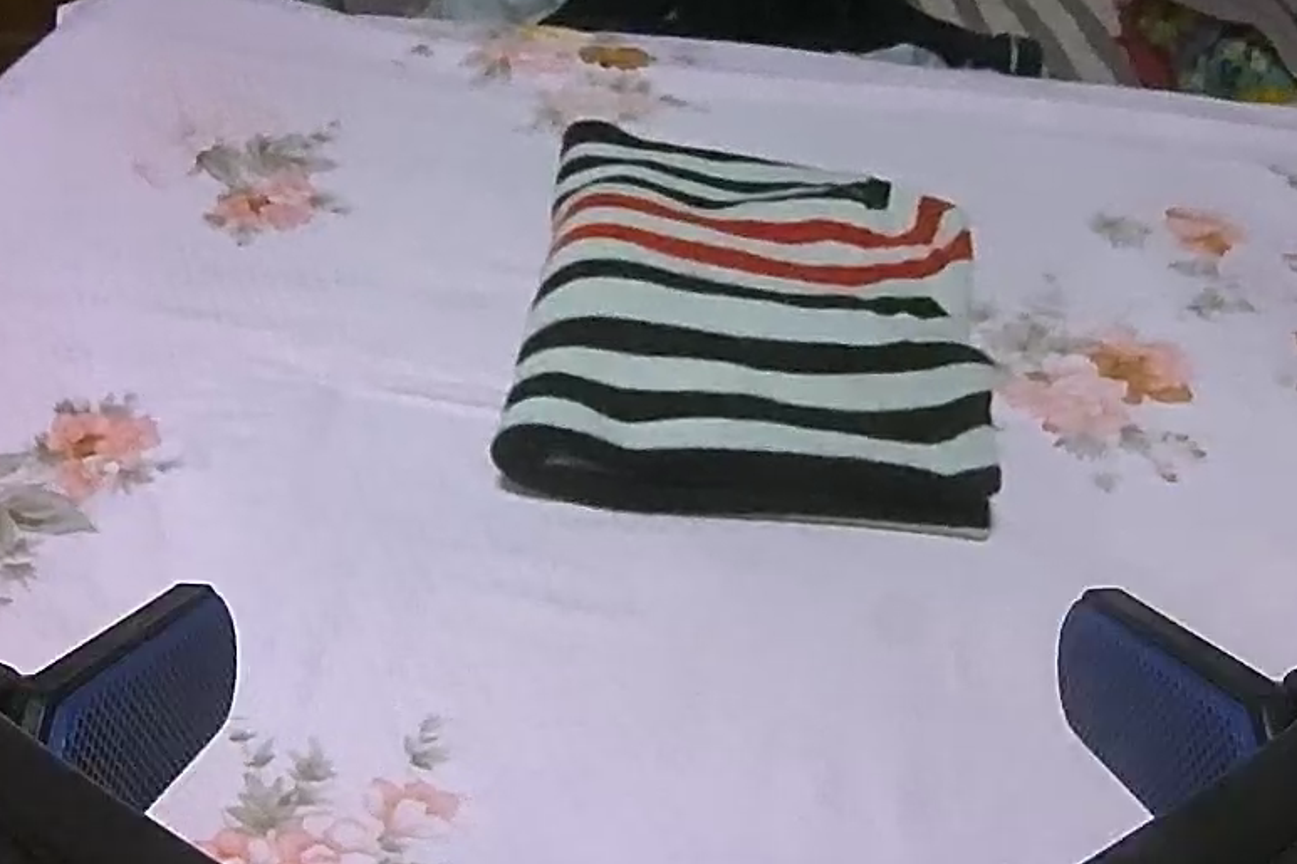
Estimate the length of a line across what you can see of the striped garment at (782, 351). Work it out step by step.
Real size: about 22.4 cm
Opposite edges: (536, 301), (990, 394)
Apparent size = sqrt((990 - 536)^2 + (394 - 301)^2) = 463 px
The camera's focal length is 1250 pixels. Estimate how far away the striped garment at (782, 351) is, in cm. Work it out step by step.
Distance from the camera = focal length * real size / apparent size = 1250 * 22.4 / 463 = 60.5 cm
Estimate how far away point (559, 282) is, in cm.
62.7
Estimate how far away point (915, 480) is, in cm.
54.3
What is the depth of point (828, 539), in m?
0.534
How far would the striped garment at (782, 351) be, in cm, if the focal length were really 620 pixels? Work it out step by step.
Distance from the camera = focal length * real size / apparent size = 620 * 22.4 / 463 = 30.0 cm
